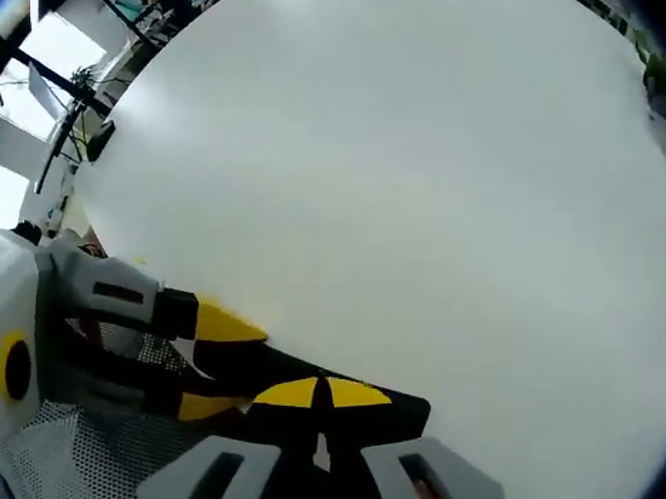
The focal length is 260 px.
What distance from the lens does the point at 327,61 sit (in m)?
0.206

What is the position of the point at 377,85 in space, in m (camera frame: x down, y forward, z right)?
(-0.139, 0.181, 0.038)

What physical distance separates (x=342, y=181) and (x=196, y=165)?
0.494ft

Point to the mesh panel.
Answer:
(70,481)

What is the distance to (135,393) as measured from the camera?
0.089 meters

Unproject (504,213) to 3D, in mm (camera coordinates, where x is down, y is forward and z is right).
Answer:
(-24, 133, 107)

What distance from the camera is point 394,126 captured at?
6.56 inches

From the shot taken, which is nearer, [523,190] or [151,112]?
[523,190]

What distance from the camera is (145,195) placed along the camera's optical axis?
23.3cm

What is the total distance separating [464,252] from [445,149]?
0.235 ft

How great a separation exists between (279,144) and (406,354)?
0.175 meters

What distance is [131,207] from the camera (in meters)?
0.239

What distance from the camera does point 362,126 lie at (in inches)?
6.83

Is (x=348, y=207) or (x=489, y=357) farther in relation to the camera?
(x=348, y=207)

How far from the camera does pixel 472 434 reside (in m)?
0.105

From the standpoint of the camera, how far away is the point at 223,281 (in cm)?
17.3

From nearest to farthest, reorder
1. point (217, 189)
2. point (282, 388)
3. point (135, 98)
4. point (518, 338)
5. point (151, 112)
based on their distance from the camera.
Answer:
1. point (282, 388)
2. point (518, 338)
3. point (217, 189)
4. point (151, 112)
5. point (135, 98)

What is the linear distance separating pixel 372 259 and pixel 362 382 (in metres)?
0.072
